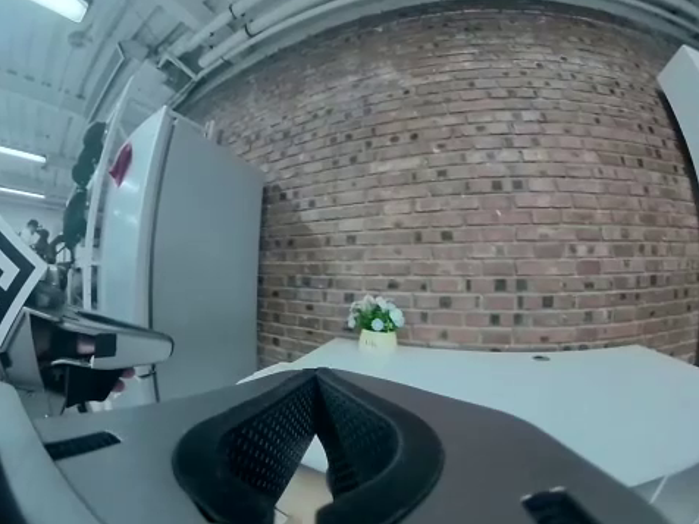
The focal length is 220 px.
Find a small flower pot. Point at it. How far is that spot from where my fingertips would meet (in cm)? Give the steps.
Where the fingertips would meet: pixel (313, 360), depth ≈ 10.7 cm
Small flower pot: pixel (370, 341), depth ≈ 66.1 cm
Forward = object depth - fingertip depth = 66.1 - 10.7 = 55.4 cm
Right of the fingertips ≈ 14.4 cm
Down from the fingertips ≈ 21.4 cm
Distance = sqrt(forward^2 + right^2 + down^2) = sqrt(55.4^2 + 14.4^2 + 21.4^2) = 61.1 cm
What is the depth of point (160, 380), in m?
0.529
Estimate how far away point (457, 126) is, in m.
0.699
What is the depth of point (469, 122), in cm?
68.0
